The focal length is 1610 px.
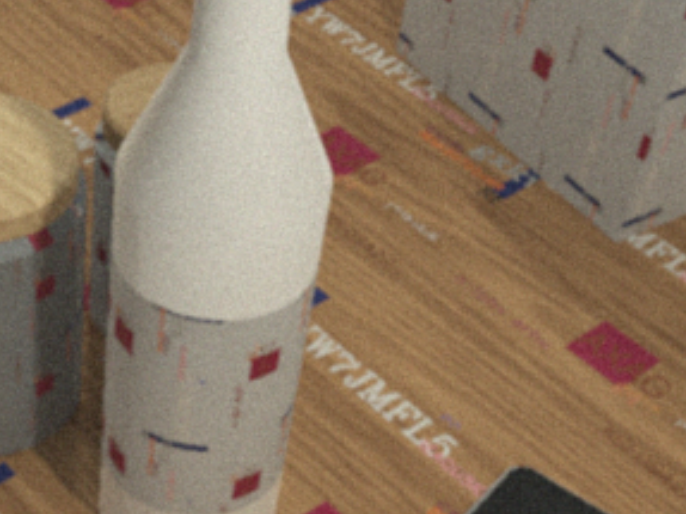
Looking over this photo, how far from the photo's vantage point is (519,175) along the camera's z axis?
889 millimetres

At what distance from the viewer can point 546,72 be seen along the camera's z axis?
86.0cm

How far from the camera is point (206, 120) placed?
52.4cm

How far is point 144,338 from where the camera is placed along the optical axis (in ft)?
1.891

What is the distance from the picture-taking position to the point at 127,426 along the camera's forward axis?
0.613 metres

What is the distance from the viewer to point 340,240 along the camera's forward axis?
0.831 m

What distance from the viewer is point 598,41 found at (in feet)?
2.695

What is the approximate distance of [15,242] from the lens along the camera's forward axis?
24.15 inches

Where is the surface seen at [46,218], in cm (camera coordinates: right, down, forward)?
(-11.5, -1.5, 61.7)

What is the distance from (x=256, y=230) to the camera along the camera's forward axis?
1.765 feet
